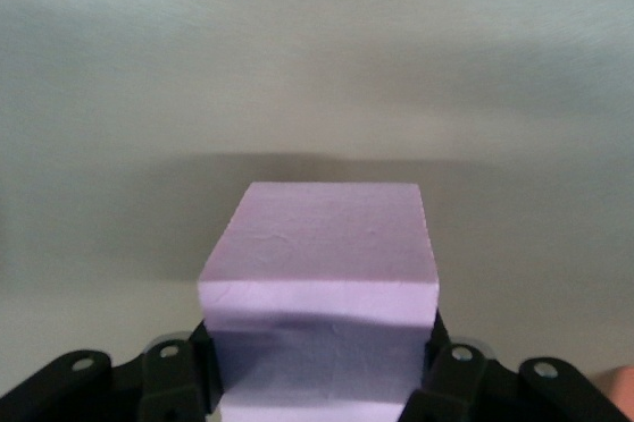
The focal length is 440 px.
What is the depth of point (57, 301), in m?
0.239
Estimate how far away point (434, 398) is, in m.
0.089
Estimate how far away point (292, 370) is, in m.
0.124
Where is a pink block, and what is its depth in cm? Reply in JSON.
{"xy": [318, 284], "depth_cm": 11.2}
